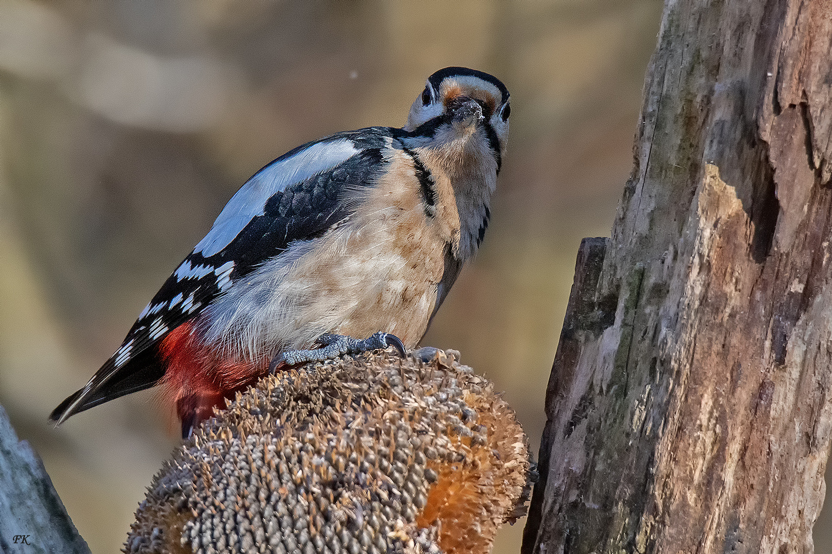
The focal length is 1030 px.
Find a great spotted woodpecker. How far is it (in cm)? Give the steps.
Location: (320, 254)
Edge pixels: (57, 423), (510, 107)
Apparent span = √((510 − 57)² + (423 − 107)²) = 552 px
Real span ≈ 20.0 cm
Depth = focal length × real span ÷ apparent span = 1030 × 20.0 ÷ 552 = 37.3 cm
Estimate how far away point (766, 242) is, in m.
0.271
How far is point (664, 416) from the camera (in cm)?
26.9
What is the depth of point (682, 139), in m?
0.285
